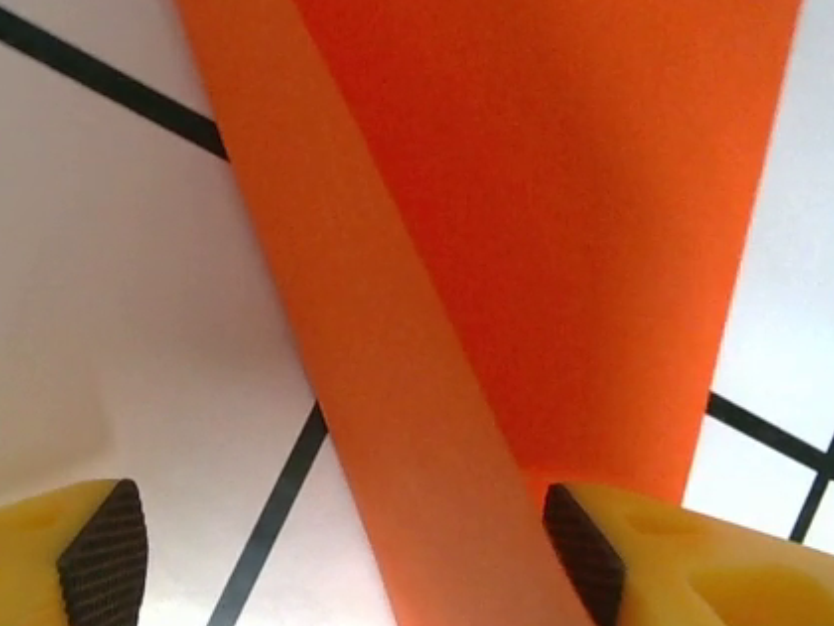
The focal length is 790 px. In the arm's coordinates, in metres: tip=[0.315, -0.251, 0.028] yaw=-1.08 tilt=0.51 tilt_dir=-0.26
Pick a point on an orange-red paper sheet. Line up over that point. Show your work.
Orange-red paper sheet: at (491, 78)
Where the gripper would land: (290, 455)
Gap right in the image ≈ 0.031 m
Gap up in the image ≈ 0.055 m
Image right, in the arm's axes = (cos(yaw), sin(yaw)) = (cos(-1.08), sin(-1.08)) = (0.471, -0.882)
Image up, in the arm's axes = (-sin(yaw), cos(yaw)) = (0.882, 0.471)
Move = gap right × image right + gap up × image up = 0.031 × (0.471, -0.882) + 0.055 × (0.882, 0.471) = (0.063, -0.001) m
Goal = tip + move = (0.315, -0.251) + (0.063, -0.001) = (0.378, -0.252) m
Distance to move = √(0.063² + (-0.001)²) = 0.063 m
Lined up before the move (within 0.02 m)? 0.063 ≥ 0.02, so no
